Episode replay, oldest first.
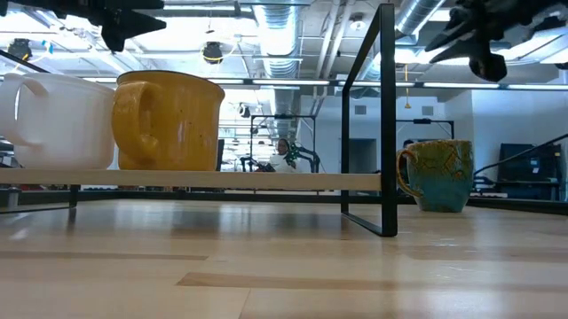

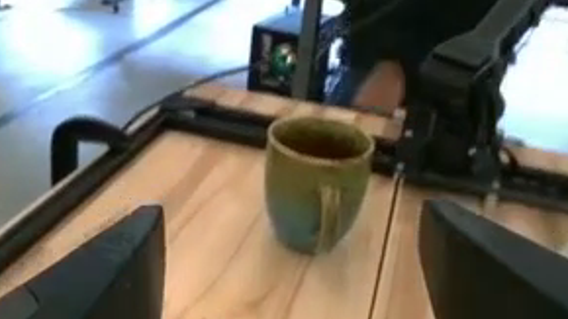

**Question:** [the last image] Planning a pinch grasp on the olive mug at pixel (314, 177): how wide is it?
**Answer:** Something like 93 mm.

